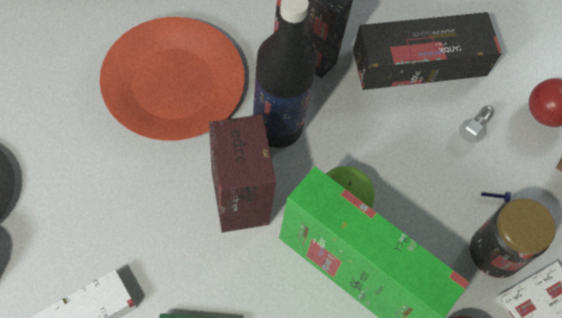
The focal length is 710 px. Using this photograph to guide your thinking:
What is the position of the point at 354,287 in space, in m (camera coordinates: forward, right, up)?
(0.925, 0.094, -0.166)

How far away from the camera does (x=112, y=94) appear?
1.04m

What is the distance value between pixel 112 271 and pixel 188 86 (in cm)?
30.7

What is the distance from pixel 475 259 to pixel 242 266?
318 millimetres

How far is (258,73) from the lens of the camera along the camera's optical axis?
2.939 ft

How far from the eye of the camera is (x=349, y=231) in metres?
0.83

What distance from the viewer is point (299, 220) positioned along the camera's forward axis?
0.87 m

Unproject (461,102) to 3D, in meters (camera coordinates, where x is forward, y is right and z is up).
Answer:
(1.094, 0.278, 0.086)

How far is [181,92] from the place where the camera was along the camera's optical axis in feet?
3.49

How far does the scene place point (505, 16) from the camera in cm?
116.7

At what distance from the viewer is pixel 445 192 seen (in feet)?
3.38

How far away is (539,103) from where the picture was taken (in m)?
1.04

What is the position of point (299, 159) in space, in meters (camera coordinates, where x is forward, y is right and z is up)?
(1.037, 0.026, -0.001)

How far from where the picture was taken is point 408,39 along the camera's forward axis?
1.05 meters
